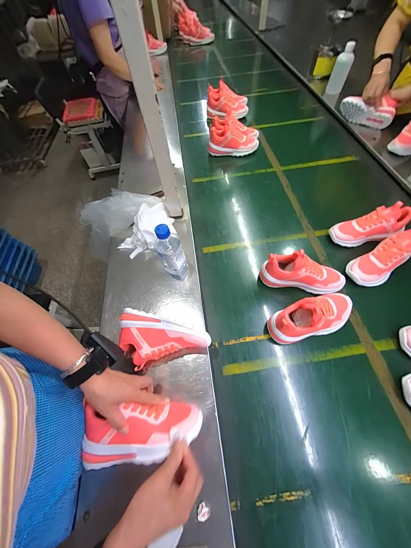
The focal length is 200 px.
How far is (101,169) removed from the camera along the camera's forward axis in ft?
6.005

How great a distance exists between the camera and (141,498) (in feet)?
0.832

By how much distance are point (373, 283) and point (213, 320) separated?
1.425 feet

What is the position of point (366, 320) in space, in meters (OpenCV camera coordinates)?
(0.406, 0.117, 0.499)

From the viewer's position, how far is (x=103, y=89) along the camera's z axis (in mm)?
1061

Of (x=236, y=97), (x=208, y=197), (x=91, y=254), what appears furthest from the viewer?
(x=91, y=254)

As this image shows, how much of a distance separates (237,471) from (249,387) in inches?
5.74

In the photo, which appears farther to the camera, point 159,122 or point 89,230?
point 89,230

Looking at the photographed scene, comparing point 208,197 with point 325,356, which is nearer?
point 325,356

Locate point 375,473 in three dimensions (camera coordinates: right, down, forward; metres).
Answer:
(0.318, 0.372, 0.368)

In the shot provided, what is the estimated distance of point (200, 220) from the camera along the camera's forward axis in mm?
684

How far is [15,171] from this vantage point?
2.001 metres

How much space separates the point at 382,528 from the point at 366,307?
41.0 centimetres

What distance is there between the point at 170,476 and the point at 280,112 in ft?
5.363

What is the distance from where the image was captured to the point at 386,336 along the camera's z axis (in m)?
0.477

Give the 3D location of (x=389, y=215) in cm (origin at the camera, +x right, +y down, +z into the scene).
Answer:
(50.2, -15.8, 53.7)

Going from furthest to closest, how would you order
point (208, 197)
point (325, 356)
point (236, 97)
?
point (236, 97), point (208, 197), point (325, 356)

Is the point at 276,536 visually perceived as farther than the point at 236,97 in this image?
No

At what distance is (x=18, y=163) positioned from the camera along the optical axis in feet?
6.327

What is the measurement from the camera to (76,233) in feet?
5.157

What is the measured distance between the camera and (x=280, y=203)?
721 mm

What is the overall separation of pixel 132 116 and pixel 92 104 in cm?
77.6

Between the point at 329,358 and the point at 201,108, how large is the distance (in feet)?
4.409
